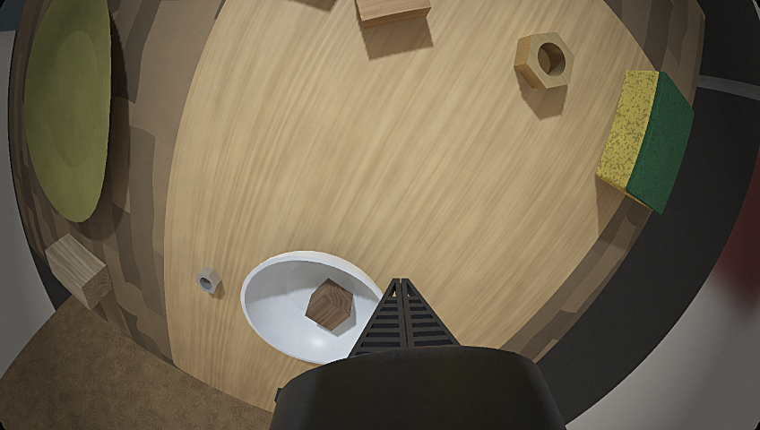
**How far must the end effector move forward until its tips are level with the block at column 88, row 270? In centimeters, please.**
roughly 2.2cm

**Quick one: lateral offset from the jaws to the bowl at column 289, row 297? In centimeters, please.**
left: 8.1cm

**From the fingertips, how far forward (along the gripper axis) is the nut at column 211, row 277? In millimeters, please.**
roughly 38mm

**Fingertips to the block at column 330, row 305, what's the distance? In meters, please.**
roughly 0.059m

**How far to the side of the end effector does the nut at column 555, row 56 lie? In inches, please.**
right: 3.8in

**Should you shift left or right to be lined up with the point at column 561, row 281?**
right

